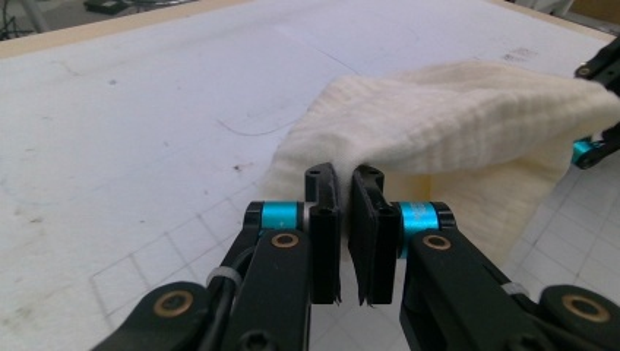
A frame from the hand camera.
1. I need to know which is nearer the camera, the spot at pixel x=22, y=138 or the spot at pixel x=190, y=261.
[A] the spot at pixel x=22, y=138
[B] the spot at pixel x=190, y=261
[B] the spot at pixel x=190, y=261
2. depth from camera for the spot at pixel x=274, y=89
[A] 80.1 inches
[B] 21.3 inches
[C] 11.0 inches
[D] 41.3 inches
[C] 11.0 inches
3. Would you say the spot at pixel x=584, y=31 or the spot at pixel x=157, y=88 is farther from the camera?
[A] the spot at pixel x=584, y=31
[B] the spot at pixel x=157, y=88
[A] the spot at pixel x=584, y=31
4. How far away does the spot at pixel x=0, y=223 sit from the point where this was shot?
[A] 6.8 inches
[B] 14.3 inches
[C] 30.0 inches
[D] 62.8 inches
[A] 6.8 inches
